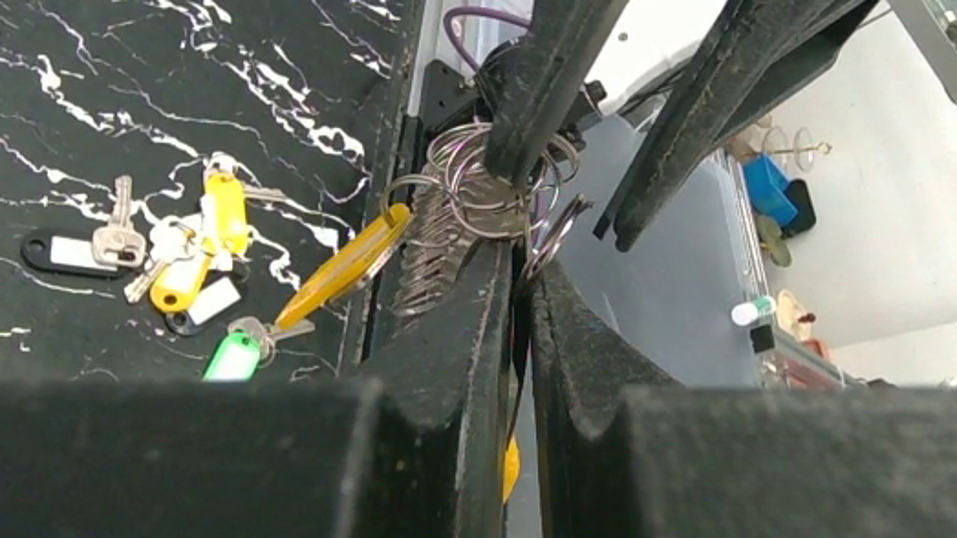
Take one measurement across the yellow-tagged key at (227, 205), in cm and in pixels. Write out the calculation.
True size ≈ 5.0 cm
Edges: (219, 173), (240, 255)
Apparent size = √((240 − 219)² + (255 − 173)²) = 85 px
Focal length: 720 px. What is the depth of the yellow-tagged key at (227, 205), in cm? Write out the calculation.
Distance = focal length × true size / apparent size = 720 × 5.0 / 85 = 42.4 cm
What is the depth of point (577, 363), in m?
0.09
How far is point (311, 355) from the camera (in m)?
0.41
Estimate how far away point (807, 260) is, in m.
2.54
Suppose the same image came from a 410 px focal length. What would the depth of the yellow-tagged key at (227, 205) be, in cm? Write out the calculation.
Distance = focal length × true size / apparent size = 410 × 5.0 / 85 = 24.1 cm
